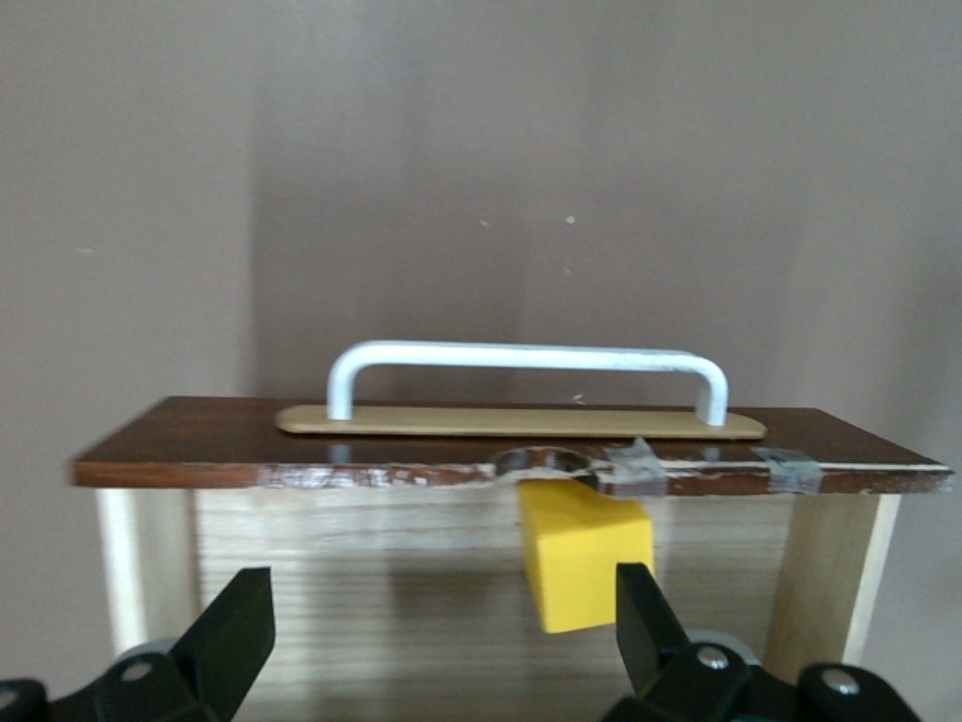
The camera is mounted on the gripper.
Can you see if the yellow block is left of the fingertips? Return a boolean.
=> false
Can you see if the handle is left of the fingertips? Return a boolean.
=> true
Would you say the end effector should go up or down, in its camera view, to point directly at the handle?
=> up
